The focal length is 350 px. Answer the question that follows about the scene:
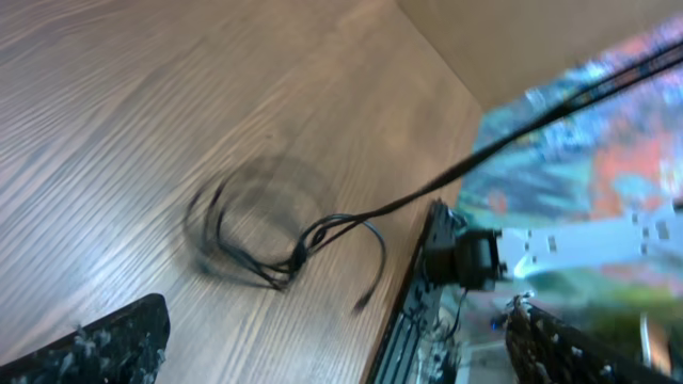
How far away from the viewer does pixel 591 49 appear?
0.757 m

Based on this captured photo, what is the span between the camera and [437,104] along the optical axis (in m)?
0.819

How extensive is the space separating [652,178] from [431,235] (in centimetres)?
70.8

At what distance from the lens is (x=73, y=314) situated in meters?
0.331

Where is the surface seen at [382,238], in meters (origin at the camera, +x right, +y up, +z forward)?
(0.068, -0.078, 0.593)

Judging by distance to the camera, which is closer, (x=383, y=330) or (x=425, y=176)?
(x=383, y=330)

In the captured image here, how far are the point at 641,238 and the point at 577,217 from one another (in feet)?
2.656

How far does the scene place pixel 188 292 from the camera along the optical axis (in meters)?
0.394

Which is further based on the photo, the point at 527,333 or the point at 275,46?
the point at 275,46

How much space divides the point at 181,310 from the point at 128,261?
0.257 feet

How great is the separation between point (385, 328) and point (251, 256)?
0.243m

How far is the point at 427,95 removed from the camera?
805mm

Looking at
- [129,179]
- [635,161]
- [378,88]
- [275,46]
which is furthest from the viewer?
[635,161]

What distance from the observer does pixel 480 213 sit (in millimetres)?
1284

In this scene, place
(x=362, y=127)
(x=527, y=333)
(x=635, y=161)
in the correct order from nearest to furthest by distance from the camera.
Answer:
(x=527, y=333)
(x=362, y=127)
(x=635, y=161)

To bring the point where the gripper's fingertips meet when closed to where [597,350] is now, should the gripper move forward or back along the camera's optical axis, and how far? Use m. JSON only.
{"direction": "back", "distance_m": 0.029}

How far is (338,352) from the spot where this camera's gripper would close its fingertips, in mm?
431

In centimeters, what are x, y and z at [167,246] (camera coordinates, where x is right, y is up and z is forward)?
(-20.1, -6.2, 39.6)

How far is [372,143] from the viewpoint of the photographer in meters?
0.648

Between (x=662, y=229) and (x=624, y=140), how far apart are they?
0.674 m

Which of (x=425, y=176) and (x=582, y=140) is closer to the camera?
(x=425, y=176)

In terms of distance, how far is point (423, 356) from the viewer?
549mm

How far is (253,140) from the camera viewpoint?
0.502m

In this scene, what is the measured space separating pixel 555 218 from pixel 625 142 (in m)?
0.318

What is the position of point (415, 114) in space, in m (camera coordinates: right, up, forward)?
(0.159, 0.170, 0.754)

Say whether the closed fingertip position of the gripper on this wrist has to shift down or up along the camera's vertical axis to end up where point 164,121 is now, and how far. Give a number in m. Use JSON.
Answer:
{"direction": "up", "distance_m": 0.124}

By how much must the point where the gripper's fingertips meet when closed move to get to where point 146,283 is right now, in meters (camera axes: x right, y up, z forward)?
(-0.212, -0.065, 0.278)
